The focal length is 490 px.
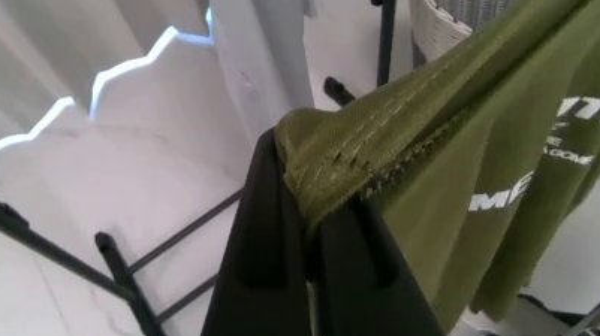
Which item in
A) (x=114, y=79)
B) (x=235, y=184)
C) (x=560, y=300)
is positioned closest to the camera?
(x=560, y=300)

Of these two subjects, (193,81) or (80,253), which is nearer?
(80,253)

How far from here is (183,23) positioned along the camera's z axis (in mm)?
1421

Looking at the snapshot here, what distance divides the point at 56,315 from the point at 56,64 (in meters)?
0.645

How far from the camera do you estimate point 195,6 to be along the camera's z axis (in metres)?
1.362

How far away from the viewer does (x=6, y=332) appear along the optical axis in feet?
3.583

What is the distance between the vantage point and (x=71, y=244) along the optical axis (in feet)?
3.885

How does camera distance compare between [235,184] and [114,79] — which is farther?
[114,79]

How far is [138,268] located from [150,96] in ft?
1.687

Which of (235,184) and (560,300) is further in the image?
(235,184)

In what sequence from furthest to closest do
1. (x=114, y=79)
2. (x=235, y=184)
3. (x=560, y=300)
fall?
(x=114, y=79) → (x=235, y=184) → (x=560, y=300)

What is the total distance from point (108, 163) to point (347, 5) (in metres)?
0.850

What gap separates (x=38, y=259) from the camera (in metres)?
1.170

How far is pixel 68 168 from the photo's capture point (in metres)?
1.290

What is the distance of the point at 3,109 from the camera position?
4.092ft

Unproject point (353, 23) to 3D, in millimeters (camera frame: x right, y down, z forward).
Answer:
(157, -431, 1451)

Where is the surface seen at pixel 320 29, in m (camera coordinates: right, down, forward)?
(0.060, -0.415, 1.448)

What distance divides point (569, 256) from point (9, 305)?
1.273 m

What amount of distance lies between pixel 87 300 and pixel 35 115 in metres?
0.577

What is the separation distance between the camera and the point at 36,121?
4.416ft

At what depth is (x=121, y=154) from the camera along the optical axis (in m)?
1.298

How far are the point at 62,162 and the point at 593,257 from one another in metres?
1.307

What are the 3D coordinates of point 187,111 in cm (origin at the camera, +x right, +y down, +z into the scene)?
(-31.8, -16.0, 134.7)
